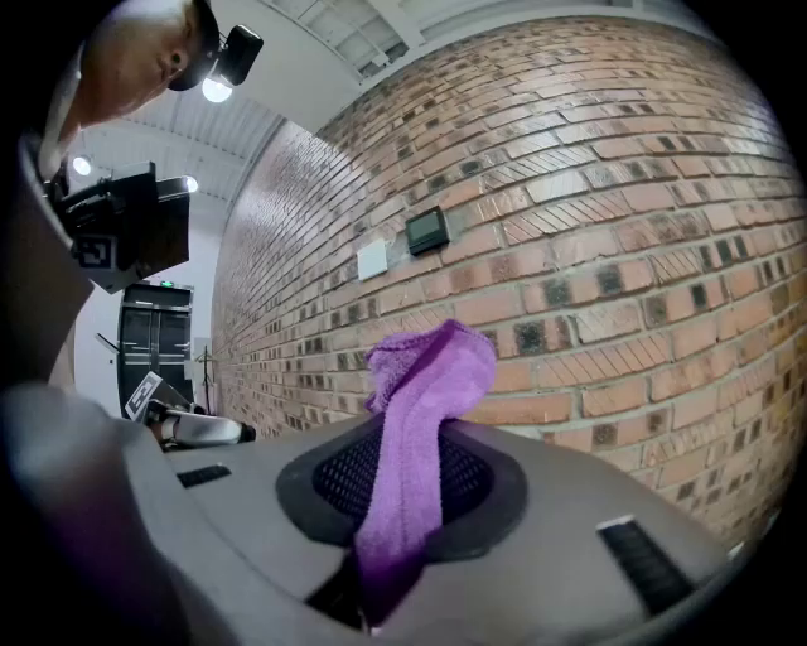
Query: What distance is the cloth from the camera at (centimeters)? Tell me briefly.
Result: The depth of the cloth is 8.4cm.
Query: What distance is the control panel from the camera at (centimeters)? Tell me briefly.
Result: The depth of the control panel is 37.5cm.
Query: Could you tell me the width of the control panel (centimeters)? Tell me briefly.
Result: The real-world width of the control panel is close to 8.5cm.
